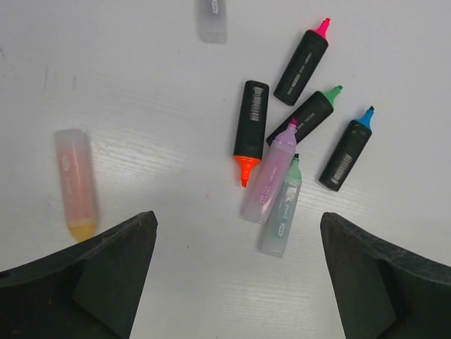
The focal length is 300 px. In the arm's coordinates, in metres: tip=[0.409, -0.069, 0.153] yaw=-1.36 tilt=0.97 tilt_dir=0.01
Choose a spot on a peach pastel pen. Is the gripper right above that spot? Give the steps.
Peach pastel pen: pixel (76, 181)
Going straight down, the gripper lands at: (202, 209)
Offset right in the image ≈ -0.106 m
Offset up in the image ≈ 0.025 m
Image right, in the arm's axes = (cos(yaw), sin(yaw)) = (cos(-1.36), sin(-1.36)) = (0.209, -0.978)
Image up, in the arm's axes = (-sin(yaw), cos(yaw)) = (0.978, 0.209)
Move = offset right * image right + offset up * image up = -0.106 * (0.209, -0.978) + 0.025 * (0.978, 0.209) = (0.002, 0.109) m
Target = tip + move = (0.409, -0.069) + (0.002, 0.109) = (0.411, 0.040) m
Length of the move = sqrt(0.002^2 + 0.109^2) = 0.109 m
Lined up (within 0.02 m)? 0.109 >= 0.02, so no
